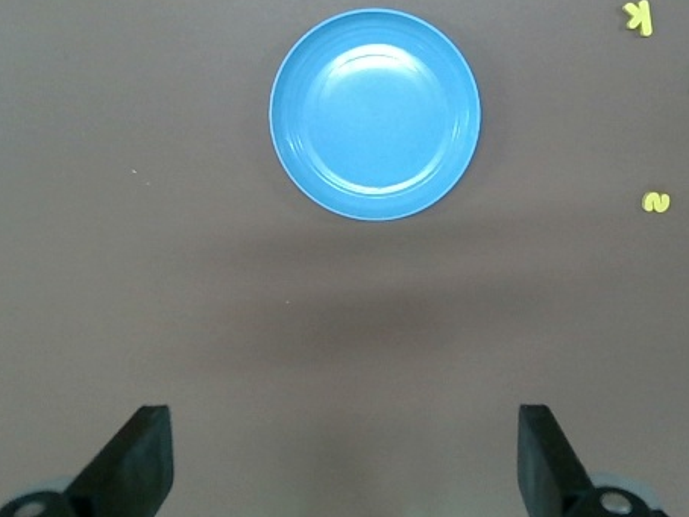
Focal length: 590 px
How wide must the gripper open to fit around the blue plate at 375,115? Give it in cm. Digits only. 20
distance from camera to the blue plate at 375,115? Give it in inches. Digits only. 22
